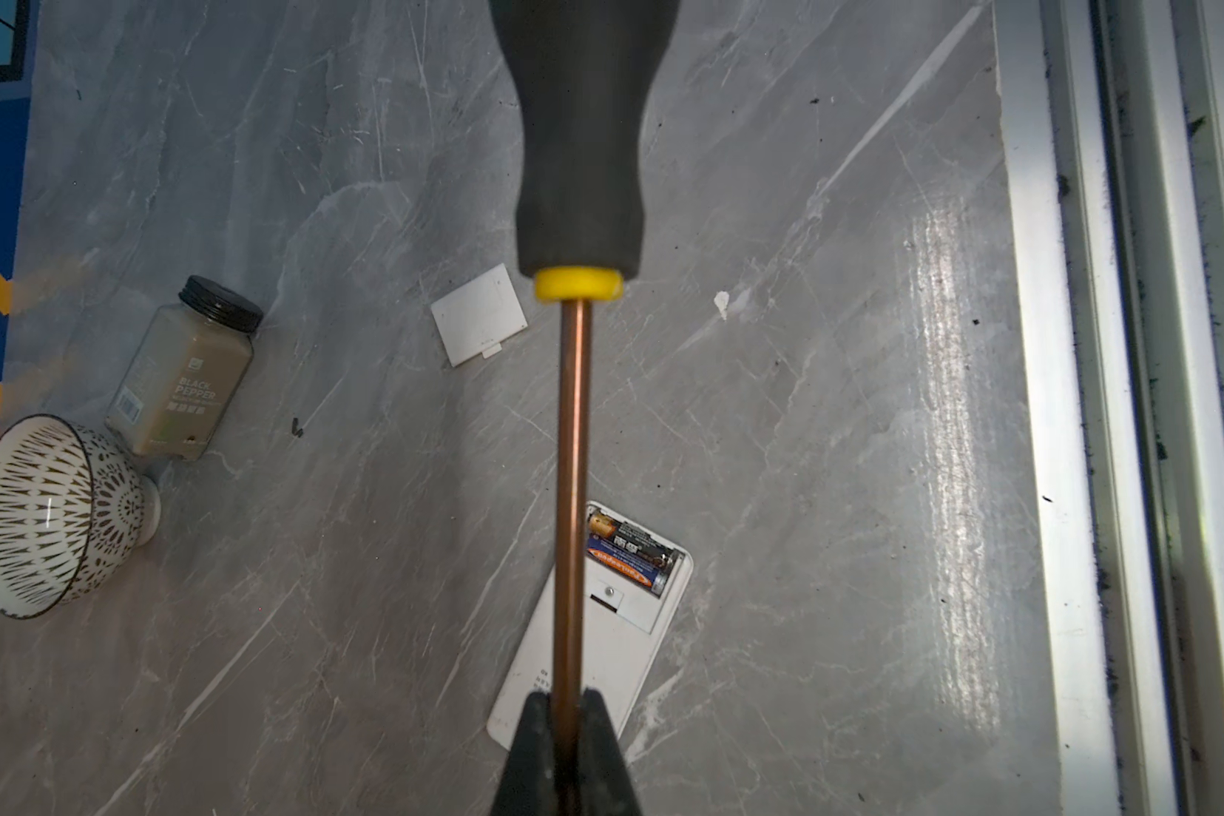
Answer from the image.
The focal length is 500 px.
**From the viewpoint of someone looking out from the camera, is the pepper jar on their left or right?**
left

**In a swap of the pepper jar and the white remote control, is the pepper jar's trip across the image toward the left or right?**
right

